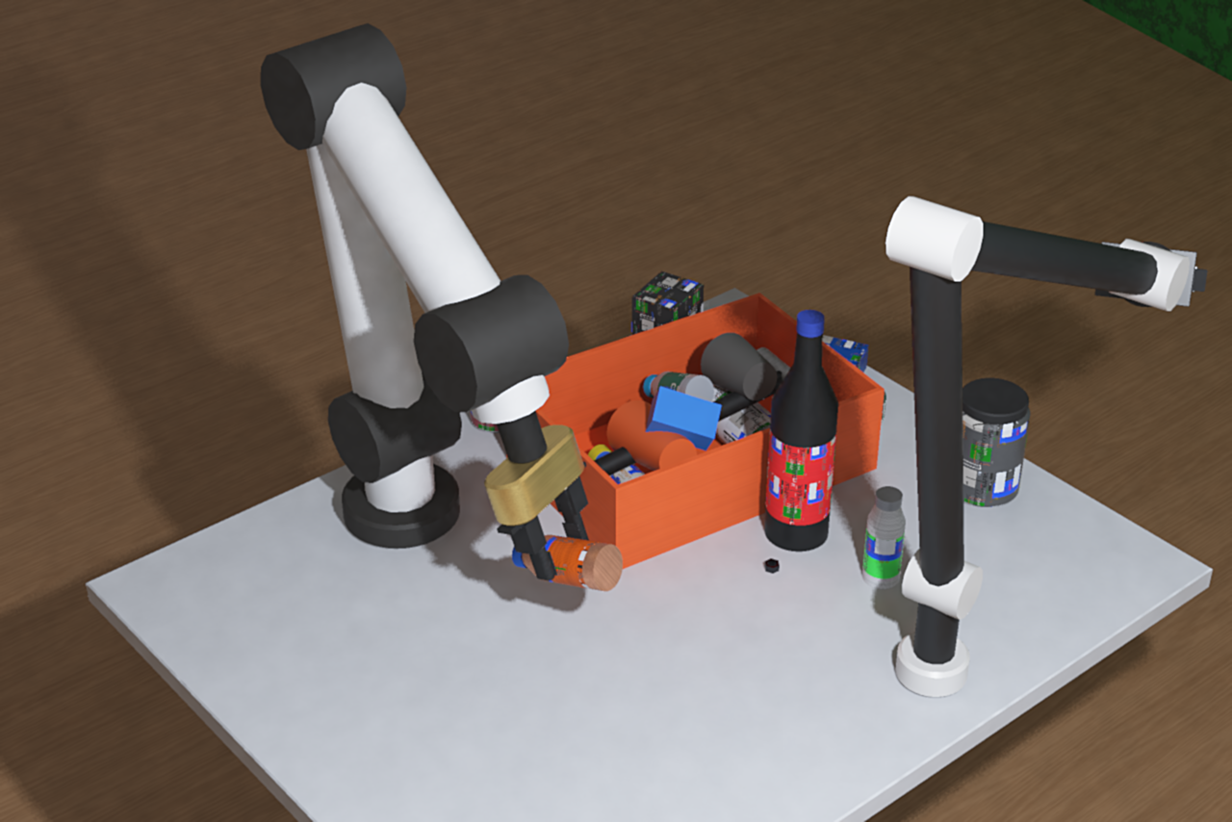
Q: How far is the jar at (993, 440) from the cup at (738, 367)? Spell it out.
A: Thirty-two centimetres.
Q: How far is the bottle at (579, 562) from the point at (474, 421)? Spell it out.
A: Forty-nine centimetres.
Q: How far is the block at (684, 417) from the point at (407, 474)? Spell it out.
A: Thirty-three centimetres.
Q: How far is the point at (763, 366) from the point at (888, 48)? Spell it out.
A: Two hundred seventy-eight centimetres.
